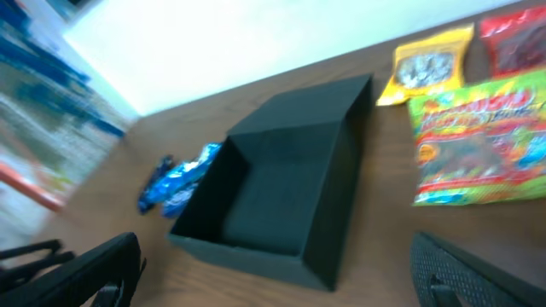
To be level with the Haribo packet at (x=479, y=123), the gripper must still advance 9.2 in.
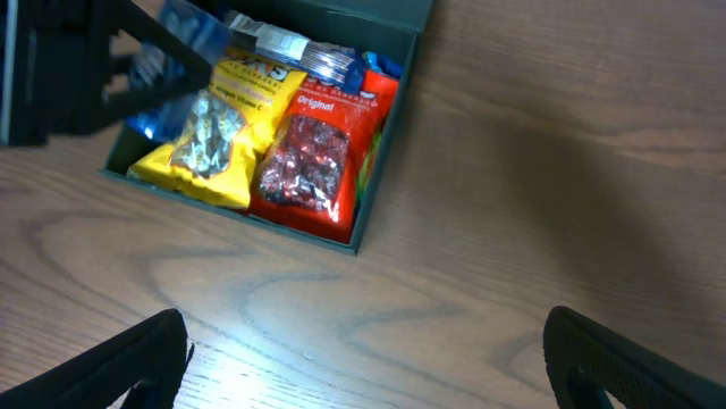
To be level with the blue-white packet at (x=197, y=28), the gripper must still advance 6.3 in.
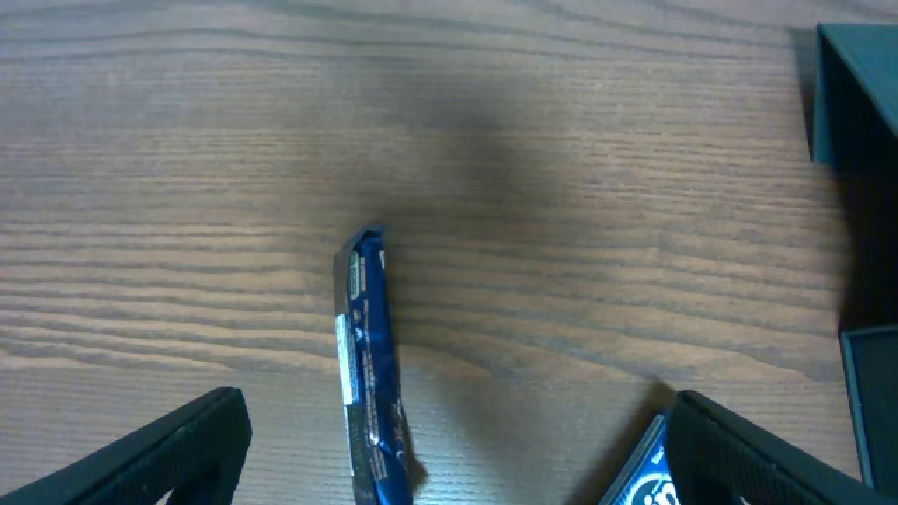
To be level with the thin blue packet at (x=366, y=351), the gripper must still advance 4.0 in.
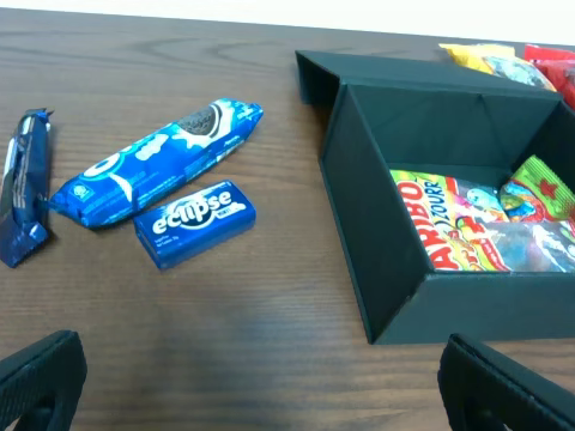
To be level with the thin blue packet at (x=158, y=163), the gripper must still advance 7.7 in.
